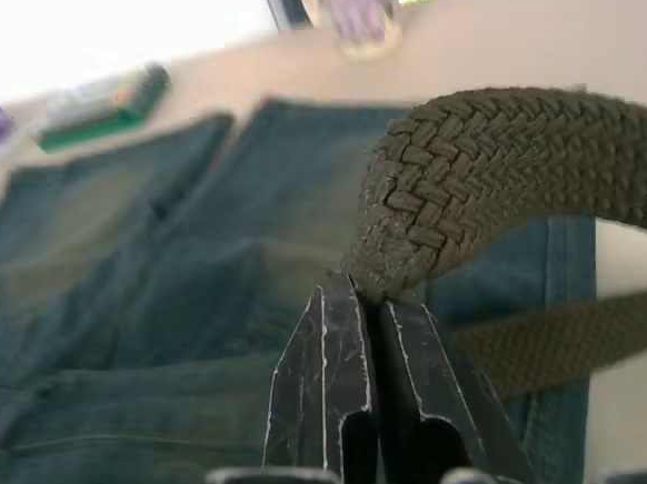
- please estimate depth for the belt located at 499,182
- about 3.8 in
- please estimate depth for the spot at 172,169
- about 14.4 in
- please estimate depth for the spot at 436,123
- about 3.5 in
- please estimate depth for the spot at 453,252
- about 3.6 in
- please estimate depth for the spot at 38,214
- about 15.5 in
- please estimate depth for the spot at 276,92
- about 15.9 in
